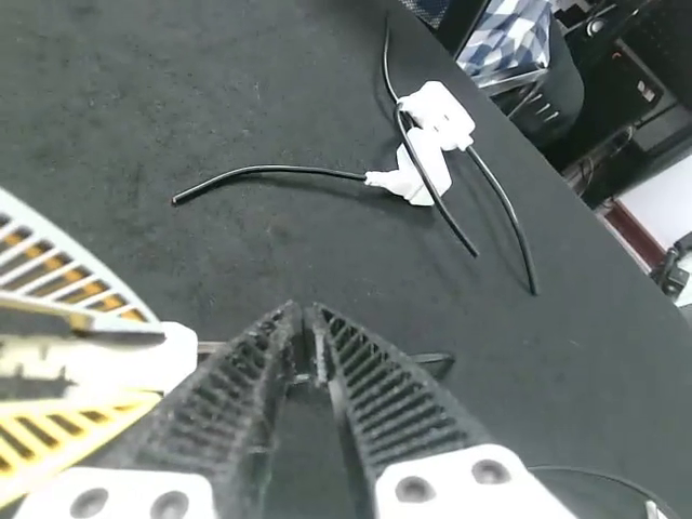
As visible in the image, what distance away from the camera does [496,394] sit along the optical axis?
1.012ft

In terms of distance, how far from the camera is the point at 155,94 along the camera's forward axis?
303mm

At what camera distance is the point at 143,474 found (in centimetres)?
6.8

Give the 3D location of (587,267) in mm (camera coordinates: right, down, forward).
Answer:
(195, 11, 389)

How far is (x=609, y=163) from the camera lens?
1.312m

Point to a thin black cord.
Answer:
(422, 358)

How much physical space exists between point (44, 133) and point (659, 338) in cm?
44.6

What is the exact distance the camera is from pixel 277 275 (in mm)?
283

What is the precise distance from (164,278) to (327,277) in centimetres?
9.2

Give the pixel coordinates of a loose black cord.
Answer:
(271, 169)

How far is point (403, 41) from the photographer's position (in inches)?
16.58

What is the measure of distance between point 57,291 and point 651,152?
1.433 meters

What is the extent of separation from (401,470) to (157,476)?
3.4cm

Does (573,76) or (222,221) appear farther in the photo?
(573,76)

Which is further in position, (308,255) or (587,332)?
(587,332)

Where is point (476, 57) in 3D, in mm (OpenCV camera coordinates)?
(186, -266, 672)

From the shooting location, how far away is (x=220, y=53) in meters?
0.338

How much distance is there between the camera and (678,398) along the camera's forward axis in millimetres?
368

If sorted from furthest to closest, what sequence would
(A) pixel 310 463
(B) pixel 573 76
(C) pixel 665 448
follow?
(B) pixel 573 76 → (C) pixel 665 448 → (A) pixel 310 463

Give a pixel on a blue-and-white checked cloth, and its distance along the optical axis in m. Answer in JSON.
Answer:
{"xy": [514, 37], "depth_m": 0.677}
